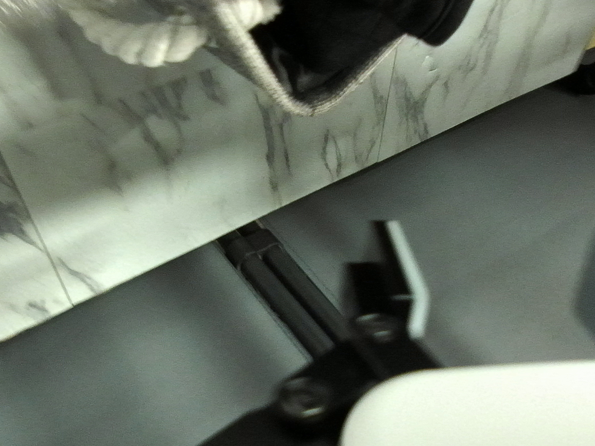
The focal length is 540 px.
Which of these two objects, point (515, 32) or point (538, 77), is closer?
point (515, 32)

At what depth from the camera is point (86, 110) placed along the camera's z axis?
1.047 feet

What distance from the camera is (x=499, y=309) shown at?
0.456m

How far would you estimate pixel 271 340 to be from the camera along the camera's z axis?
0.418 metres

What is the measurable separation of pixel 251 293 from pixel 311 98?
23.8 cm

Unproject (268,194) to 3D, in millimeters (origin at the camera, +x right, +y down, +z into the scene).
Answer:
(-26, -24, 468)

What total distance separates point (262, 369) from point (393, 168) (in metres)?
0.259

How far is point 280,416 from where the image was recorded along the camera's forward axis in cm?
9.8

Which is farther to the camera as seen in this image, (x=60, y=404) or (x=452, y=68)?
(x=452, y=68)

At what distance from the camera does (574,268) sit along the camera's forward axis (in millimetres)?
488

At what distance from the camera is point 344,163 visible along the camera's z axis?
1.664ft

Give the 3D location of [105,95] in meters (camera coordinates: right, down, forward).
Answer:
(-0.115, -0.076, 0.321)

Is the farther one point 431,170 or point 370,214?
point 431,170

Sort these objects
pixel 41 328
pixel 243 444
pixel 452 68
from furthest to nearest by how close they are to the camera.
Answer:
pixel 452 68
pixel 41 328
pixel 243 444

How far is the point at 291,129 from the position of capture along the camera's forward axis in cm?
43.5

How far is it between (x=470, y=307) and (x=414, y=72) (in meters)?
0.209

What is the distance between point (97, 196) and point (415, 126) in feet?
1.036

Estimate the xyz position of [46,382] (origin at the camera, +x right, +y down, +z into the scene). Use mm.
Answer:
(-187, 118, 389)

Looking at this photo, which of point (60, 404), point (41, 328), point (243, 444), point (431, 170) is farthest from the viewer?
point (431, 170)

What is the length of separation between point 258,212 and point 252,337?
0.374ft

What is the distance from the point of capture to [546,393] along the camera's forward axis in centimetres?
7.6

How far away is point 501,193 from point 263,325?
279 millimetres

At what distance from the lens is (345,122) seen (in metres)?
0.471
